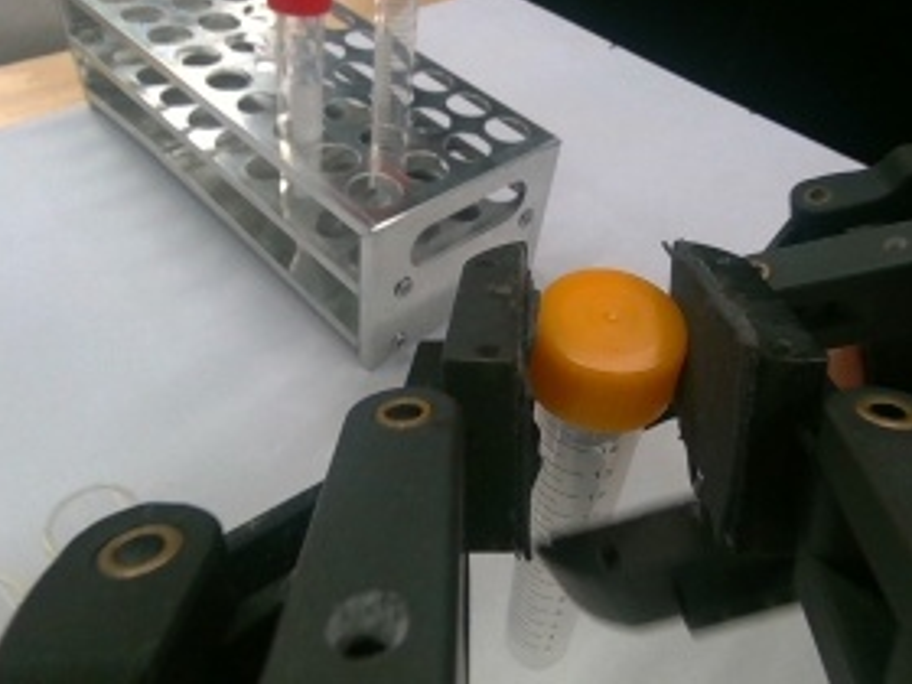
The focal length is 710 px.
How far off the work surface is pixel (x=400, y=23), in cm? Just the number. 10.8
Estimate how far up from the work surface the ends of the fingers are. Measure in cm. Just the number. 15.2
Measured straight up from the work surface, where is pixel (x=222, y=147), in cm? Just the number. 4.4
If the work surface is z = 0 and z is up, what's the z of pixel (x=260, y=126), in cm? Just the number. 7.3
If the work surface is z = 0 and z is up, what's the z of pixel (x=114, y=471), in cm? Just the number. 0.0
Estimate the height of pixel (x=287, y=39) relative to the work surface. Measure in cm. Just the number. 11.4
